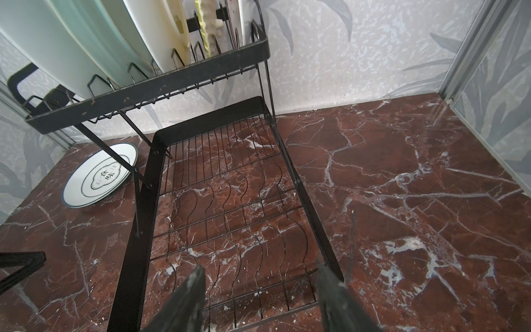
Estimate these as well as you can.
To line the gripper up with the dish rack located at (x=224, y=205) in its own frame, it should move 0.075 m left and 0.147 m down.
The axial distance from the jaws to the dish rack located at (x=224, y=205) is 0.245 m.
